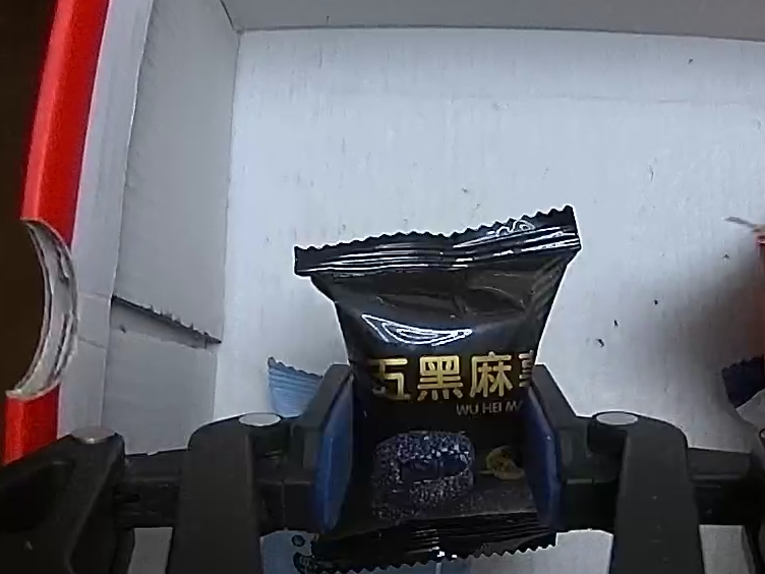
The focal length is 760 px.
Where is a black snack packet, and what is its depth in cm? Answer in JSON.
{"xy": [442, 321], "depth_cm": 13.4}
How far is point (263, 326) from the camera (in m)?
0.211
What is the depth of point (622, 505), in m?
0.080
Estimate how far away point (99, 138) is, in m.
0.125
